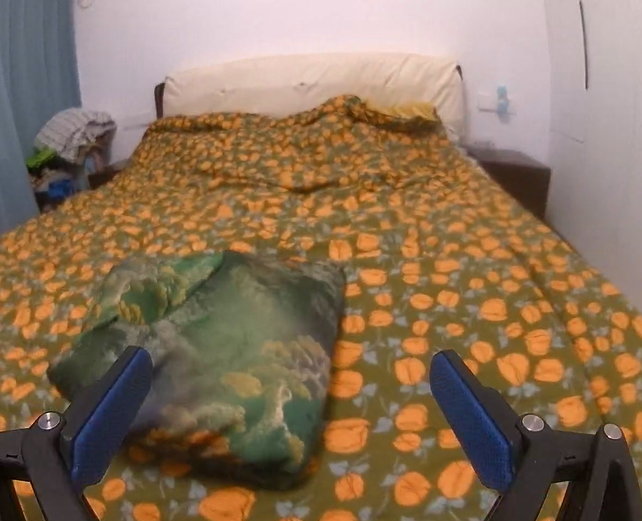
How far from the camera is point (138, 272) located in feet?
1.179

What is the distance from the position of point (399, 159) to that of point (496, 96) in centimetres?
89.9

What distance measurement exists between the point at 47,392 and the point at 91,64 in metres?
2.412

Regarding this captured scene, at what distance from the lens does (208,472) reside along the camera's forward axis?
0.270 metres

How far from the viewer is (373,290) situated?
1.802 ft

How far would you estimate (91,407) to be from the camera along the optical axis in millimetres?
69

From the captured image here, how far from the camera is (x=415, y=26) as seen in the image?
53.96 inches

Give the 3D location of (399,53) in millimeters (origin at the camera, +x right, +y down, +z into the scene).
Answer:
(416, -1027, 1400)

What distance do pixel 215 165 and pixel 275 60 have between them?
0.710 meters

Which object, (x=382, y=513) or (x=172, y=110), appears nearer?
(x=382, y=513)

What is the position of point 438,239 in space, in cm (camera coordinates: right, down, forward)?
(26.0, -4.6, 70.2)

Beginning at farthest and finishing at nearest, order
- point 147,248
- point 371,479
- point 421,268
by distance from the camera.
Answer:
point 147,248 → point 421,268 → point 371,479

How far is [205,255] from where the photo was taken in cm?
41.7

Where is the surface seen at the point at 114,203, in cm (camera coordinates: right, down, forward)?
(-76.3, -21.1, 105.3)

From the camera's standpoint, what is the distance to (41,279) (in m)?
0.574

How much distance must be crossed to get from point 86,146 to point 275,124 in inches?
52.17

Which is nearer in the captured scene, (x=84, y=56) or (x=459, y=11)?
(x=459, y=11)

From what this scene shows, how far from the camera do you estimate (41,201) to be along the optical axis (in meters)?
1.467

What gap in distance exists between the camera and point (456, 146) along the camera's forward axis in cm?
135.9

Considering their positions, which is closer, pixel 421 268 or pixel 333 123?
pixel 421 268

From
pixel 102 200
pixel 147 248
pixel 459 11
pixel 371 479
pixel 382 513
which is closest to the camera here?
pixel 382 513

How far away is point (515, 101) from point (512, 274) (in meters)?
1.537

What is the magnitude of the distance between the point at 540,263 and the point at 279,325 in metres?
0.537
